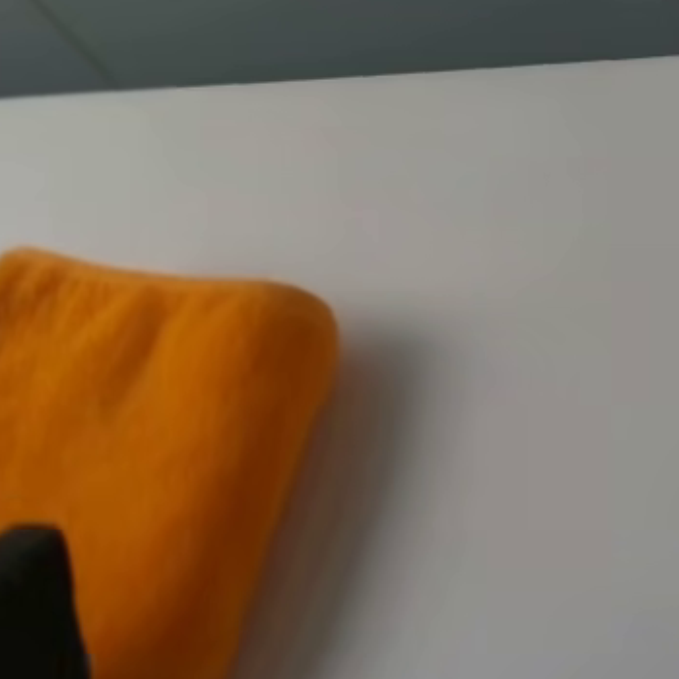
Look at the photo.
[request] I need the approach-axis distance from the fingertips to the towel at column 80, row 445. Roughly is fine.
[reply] 0.27 m
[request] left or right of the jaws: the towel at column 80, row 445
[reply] Left
